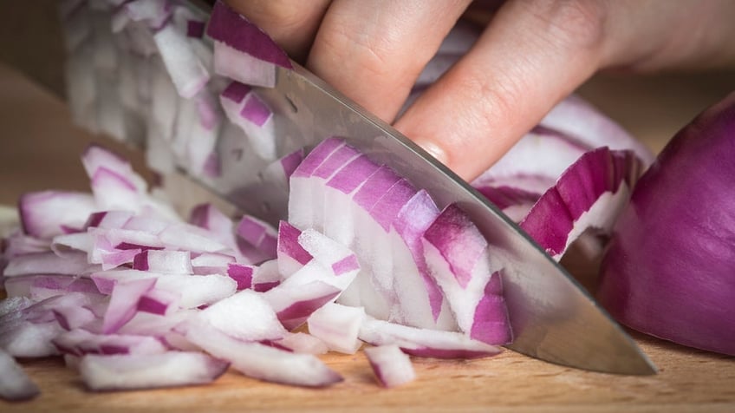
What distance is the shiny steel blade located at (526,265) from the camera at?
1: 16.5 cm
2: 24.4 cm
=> 2: 24.4 cm
